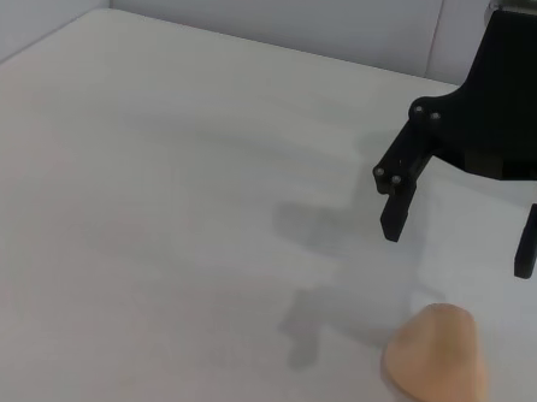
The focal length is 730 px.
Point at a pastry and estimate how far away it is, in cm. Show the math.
Location: (441, 355)
Edge pixels: (382, 372), (480, 352)
Size in the image = √((480 - 382)² + (372 - 352)²) = 100 px
True size ≈ 5.8 cm
Distance = focal length × true size / size in the image = 730 × 5.8 / 100 = 42.3 cm
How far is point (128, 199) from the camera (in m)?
0.52
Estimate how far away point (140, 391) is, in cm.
37.8
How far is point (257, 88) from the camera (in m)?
0.74
